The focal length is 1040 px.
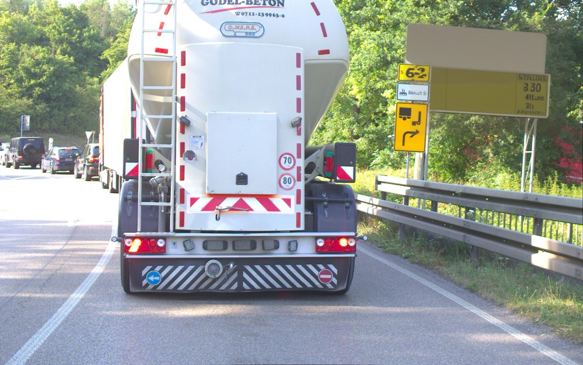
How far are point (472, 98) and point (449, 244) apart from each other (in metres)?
6.50

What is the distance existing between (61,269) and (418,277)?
15.1 feet

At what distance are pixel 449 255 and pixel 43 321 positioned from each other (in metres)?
7.72

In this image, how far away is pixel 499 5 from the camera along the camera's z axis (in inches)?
1074

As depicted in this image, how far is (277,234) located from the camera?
42.0ft

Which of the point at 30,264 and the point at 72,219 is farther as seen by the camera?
the point at 72,219

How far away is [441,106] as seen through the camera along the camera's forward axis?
2133 centimetres

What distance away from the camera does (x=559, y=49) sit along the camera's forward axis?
2153 centimetres

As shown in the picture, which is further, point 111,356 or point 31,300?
point 31,300

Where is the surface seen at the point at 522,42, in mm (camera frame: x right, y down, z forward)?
(4806, -2791, 21504)

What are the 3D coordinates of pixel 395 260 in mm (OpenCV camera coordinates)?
(1546, 1191, 15239)

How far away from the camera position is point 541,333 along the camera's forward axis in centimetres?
927

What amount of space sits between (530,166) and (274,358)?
20544 millimetres

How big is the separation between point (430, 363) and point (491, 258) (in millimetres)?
5861

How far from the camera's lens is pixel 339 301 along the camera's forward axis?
11.1 meters

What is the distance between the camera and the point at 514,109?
2151cm

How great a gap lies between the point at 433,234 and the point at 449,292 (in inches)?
193

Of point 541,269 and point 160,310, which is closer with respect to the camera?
point 160,310

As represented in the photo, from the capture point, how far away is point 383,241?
710 inches

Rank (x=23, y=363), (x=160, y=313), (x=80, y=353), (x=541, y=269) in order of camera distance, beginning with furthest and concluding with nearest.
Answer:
(x=541, y=269) → (x=160, y=313) → (x=80, y=353) → (x=23, y=363)

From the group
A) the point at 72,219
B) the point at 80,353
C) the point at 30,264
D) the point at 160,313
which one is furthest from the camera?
the point at 72,219

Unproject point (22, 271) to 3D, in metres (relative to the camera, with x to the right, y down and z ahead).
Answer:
(-3.36, 1.16, 13.09)

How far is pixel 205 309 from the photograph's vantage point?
10.3 metres
